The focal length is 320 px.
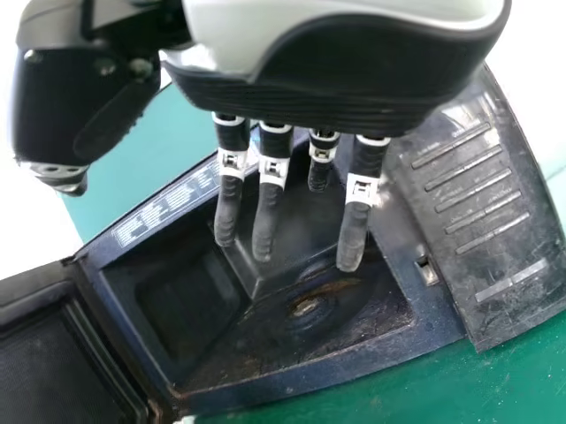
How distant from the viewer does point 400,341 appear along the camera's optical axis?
10.34 inches

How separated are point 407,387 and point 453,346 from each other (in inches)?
2.21

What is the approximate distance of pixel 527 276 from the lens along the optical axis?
0.194 meters

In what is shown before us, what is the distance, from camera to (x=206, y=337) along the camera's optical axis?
0.407 metres

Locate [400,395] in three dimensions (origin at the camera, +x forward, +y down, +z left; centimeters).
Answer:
(23.6, 17.8, -9.1)

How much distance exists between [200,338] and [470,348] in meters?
0.328

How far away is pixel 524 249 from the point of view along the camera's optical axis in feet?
0.632

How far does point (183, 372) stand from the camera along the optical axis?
34.3cm

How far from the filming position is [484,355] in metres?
0.223

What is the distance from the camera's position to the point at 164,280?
15.54 inches

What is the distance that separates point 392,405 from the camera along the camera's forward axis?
0.229 metres

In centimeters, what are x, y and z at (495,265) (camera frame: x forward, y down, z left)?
(20.0, 5.4, -14.3)

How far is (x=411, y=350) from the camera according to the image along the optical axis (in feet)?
0.853

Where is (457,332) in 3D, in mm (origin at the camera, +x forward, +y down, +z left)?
(243, 124, -142)

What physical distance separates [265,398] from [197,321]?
0.151m

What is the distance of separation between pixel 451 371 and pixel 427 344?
34 millimetres

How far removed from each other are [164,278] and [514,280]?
1.282 feet
